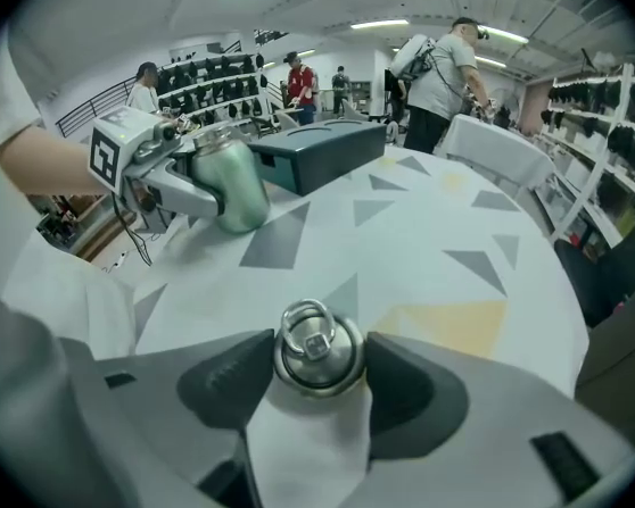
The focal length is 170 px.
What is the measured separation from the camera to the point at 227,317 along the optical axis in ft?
0.46

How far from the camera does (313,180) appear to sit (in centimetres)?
24.6

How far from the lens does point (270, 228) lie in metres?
0.21

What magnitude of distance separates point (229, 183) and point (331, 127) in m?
0.25

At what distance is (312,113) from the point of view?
7.487ft

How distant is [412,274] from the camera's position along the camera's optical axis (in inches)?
5.80

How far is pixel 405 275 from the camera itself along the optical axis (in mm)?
147

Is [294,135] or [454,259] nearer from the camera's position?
[454,259]

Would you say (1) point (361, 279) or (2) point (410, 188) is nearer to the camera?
(1) point (361, 279)

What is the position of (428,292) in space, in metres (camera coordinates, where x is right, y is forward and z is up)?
(0.098, 0.133, -0.035)

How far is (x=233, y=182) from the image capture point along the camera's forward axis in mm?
162

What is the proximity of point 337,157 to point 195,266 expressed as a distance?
25.9 centimetres

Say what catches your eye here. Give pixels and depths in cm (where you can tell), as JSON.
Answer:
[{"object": "round steel lid", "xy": [318, 355]}, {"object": "cup", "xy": [231, 184], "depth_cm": 16.2}]

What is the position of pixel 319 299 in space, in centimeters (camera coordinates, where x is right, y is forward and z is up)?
(0.1, 14.3, -3.9)

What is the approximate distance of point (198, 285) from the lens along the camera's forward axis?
6.42 inches

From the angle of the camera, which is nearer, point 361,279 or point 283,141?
point 361,279

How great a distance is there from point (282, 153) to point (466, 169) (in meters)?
0.41

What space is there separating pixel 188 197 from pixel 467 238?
1.010 ft
